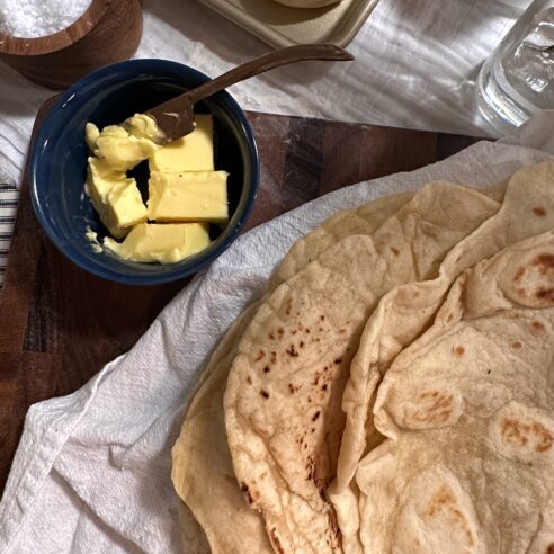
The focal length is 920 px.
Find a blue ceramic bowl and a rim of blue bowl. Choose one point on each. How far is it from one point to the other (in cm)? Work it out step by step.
Blue ceramic bowl: at (116, 107), depth ≈ 44.3 cm
Rim of blue bowl: at (87, 91), depth ≈ 42.6 cm
Offset across the image ≈ 1.1 cm
Depth offset = 44.3 - 42.6 = 1.7 cm
Distance = √(offset across the image² + depth offset²) = √(1.1² + 1.7²) = 2.0 cm
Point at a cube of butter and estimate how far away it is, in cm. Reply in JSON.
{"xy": [161, 242], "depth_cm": 43.0}
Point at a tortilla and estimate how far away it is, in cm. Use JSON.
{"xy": [243, 526], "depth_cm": 37.9}
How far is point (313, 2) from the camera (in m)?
0.46
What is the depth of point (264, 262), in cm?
44.0
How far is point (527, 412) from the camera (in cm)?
38.9
